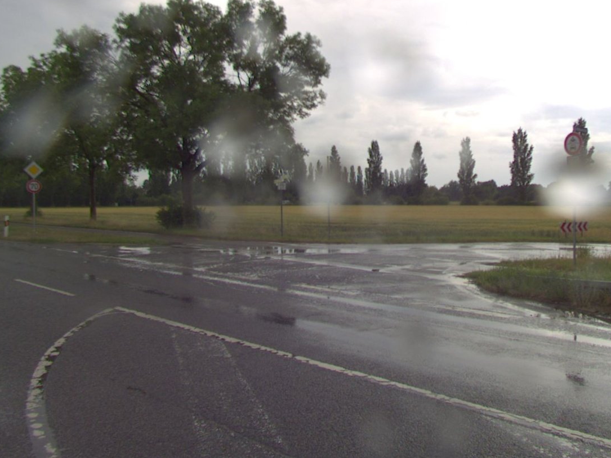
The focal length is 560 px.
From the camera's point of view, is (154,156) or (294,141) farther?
(154,156)

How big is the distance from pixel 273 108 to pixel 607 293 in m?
23.9

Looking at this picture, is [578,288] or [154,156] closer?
[578,288]

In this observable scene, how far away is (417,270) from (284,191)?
1202cm

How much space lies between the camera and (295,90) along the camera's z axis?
102ft

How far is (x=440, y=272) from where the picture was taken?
43.7 feet

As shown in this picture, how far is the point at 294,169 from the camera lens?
28.4 m

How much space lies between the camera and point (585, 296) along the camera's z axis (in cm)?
865

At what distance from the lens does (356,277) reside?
12.3 m

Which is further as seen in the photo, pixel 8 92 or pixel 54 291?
pixel 8 92

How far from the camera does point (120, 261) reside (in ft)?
54.6

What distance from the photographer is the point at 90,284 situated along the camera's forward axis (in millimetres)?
11266

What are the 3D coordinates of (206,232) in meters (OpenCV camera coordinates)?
(-5.27, 0.15, 31.68)

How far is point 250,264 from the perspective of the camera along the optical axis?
15243mm

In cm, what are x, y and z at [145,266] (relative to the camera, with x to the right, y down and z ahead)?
(-405, 92, 1511)

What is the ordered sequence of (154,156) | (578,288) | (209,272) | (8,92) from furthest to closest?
(8,92) → (154,156) → (209,272) → (578,288)

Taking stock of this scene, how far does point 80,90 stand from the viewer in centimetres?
2870

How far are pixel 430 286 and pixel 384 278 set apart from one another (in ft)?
5.14

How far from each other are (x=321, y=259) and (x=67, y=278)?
696cm

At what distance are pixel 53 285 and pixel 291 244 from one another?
13055 mm

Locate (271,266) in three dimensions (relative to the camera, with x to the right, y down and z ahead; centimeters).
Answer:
(-87, 95, 1528)

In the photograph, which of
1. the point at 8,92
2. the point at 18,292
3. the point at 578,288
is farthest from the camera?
the point at 8,92

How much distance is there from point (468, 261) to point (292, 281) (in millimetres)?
7240
